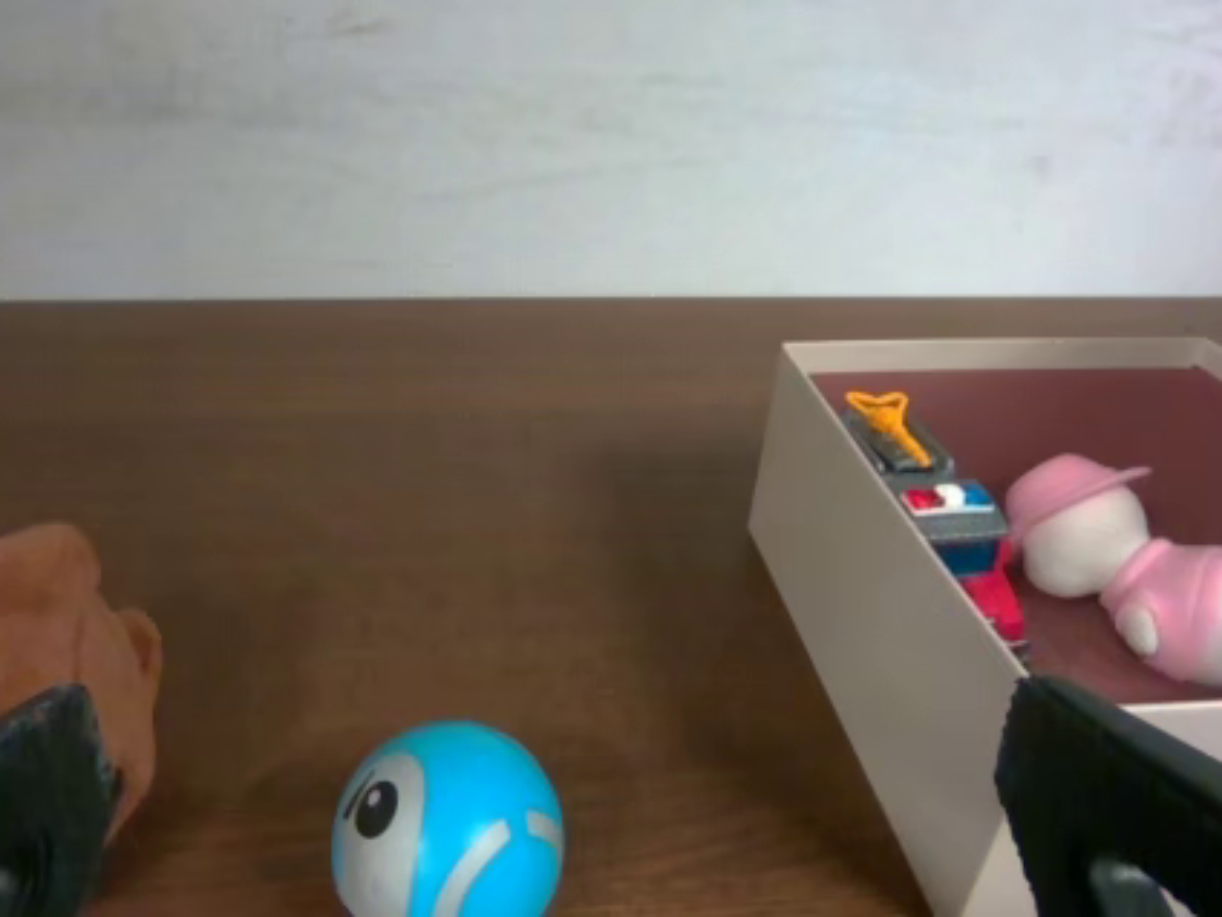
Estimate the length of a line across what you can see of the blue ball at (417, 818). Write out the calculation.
Actual size ~ 5.5 cm
Opposite edges: (335, 818), (560, 818)
Apparent size = 560 - 335 = 225 px
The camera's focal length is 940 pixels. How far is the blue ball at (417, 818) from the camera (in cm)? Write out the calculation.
Distance = focal length * actual size / apparent size = 940 * 5.5 / 225 = 23.0 cm
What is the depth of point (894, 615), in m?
0.28
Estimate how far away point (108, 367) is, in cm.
51.0
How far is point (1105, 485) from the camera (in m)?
0.36
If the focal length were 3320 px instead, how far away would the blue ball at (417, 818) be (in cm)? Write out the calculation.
Distance = focal length * actual size / apparent size = 3320 * 5.5 / 225 = 81.2 cm
